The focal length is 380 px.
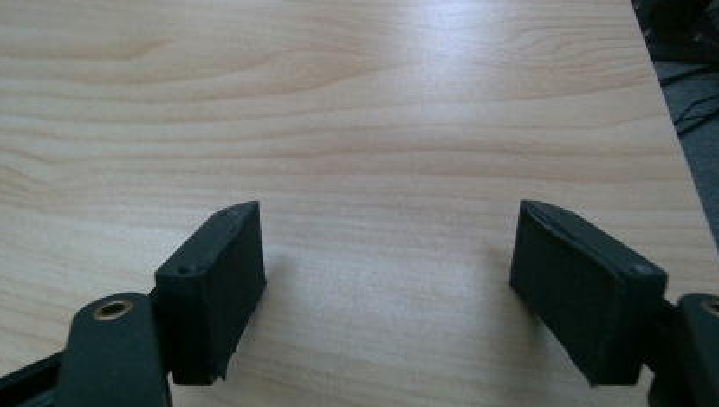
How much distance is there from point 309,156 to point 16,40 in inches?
5.79

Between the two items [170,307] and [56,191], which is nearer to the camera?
[170,307]

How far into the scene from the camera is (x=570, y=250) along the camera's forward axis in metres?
0.071

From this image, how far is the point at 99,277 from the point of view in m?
0.108

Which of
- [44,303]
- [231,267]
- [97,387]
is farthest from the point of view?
[44,303]

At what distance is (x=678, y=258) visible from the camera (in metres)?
0.107

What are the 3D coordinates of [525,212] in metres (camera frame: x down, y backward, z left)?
(0.002, -0.085, -0.037)

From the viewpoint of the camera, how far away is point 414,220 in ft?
0.378

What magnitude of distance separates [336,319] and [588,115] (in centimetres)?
11.3

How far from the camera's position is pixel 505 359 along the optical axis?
95mm

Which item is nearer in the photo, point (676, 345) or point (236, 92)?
point (676, 345)

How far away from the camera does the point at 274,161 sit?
127 millimetres

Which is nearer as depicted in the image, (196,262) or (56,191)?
(196,262)

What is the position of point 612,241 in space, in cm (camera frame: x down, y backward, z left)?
(0.7, -6.9, -4.6)

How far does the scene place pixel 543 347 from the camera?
0.317ft

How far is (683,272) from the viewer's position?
10.6cm

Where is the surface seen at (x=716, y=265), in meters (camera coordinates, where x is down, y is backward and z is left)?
(0.018, -0.106, -0.101)

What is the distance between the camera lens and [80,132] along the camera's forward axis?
0.135 meters

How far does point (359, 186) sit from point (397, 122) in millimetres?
30

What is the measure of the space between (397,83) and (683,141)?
1281 millimetres

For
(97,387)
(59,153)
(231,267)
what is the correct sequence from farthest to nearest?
(59,153), (231,267), (97,387)

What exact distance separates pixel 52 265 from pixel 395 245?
0.332ft

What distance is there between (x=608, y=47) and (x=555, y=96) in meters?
0.039
